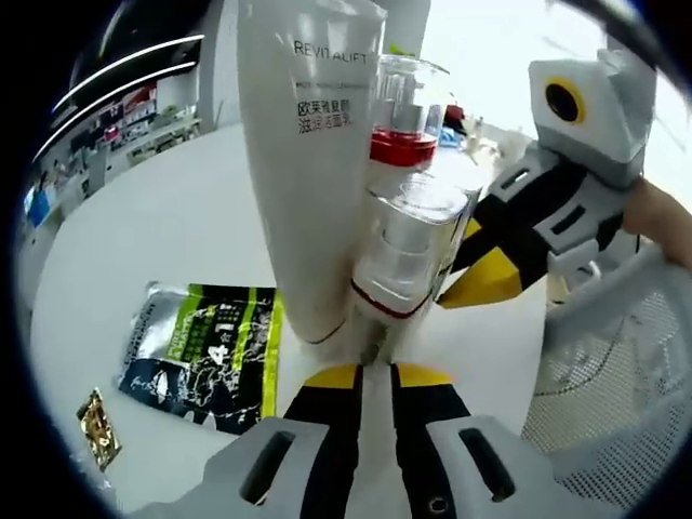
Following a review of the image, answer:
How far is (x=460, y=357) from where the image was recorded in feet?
0.508

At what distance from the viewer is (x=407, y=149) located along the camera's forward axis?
0.086 m

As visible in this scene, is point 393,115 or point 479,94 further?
point 479,94

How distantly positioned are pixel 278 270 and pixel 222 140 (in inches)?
30.39

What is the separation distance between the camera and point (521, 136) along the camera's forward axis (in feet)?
1.861

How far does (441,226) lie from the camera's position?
6.3 cm

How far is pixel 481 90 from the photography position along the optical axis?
1.333m

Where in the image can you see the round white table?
[162,238]

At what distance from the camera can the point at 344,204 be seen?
7.2 centimetres

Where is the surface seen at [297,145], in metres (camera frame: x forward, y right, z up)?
(0.050, -0.018, 0.030)

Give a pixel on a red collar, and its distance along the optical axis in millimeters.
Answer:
(400, 138), 85 millimeters

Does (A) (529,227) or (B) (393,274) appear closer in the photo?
(B) (393,274)

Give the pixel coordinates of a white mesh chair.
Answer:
(611,368)

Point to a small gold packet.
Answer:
[95,427]

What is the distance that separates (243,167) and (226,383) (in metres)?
0.403

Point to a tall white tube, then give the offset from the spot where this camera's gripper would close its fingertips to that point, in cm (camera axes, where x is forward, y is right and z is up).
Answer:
(314, 162), offset (-6.8, -1.2, 7.8)

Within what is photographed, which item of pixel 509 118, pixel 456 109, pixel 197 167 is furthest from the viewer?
pixel 509 118

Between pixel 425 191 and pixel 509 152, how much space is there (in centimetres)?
80.8

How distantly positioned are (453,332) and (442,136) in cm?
72.7

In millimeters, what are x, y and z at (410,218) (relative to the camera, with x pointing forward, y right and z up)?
(61, 12, 13)

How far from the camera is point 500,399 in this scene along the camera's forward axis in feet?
0.423

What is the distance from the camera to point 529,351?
159 mm

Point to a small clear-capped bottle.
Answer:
(406,249)
